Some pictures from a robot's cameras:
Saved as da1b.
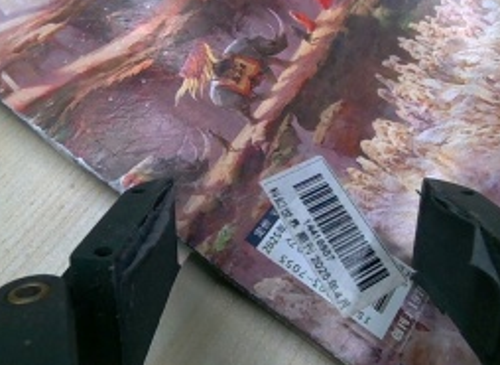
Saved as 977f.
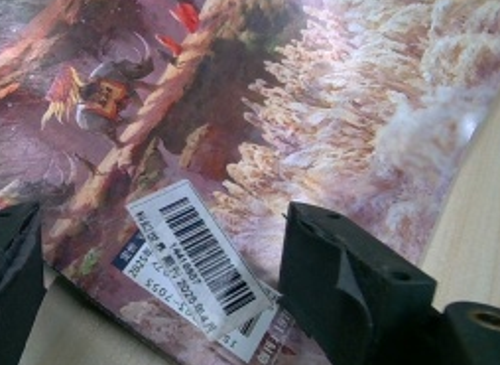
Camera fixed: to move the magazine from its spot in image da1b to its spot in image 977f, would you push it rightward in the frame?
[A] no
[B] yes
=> [A]
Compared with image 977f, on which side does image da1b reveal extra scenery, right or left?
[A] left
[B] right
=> [A]
